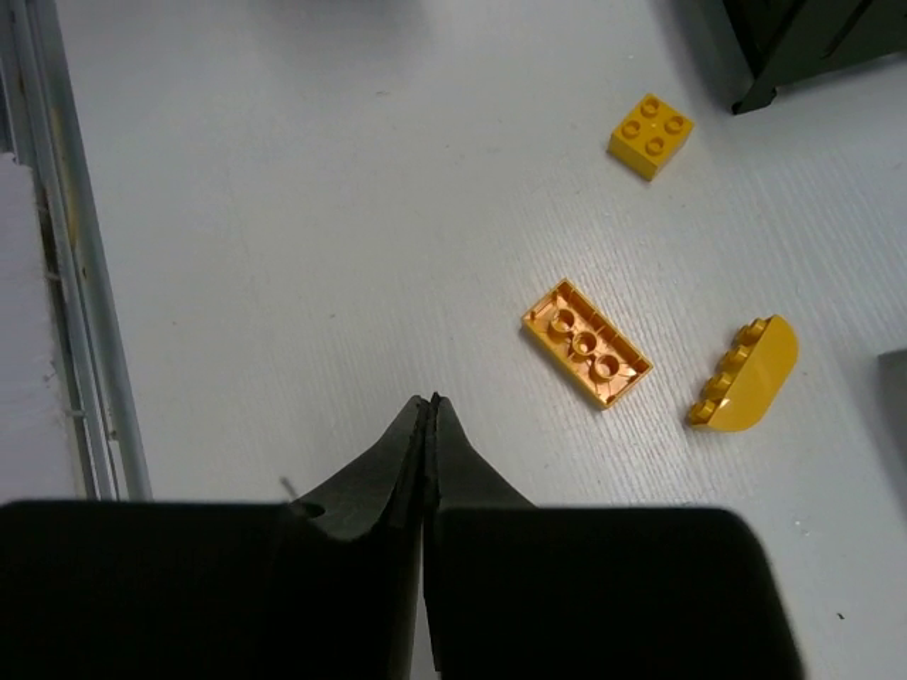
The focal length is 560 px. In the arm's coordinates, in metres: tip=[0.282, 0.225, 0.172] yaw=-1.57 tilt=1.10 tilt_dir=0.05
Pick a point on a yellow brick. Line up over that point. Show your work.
Yellow brick: at (649, 135)
Spot straight below the gripper: (472, 438)
Gap right in the picture ≈ 0.099 m
Gap up in the picture ≈ 0.161 m
Picture right, in the arm's axes = (cos(yaw), sin(yaw)) = (cos(-1.57), sin(-1.57)) = (0.001, -1.000)
Picture up, in the arm's axes = (-sin(yaw), cos(yaw)) = (1.000, 0.001)
Move = gap right * picture right + gap up * picture up = 0.099 * (0.001, -1.000) + 0.161 * (1.000, 0.001) = (0.161, -0.099) m
Target = tip + move = (0.282, 0.225) + (0.161, -0.099) = (0.443, 0.126) m
Length of the move = sqrt(0.161^2 + (-0.099)^2) = 0.189 m
Lined up already (within 0.02 m)? 0.189 >= 0.02, so no
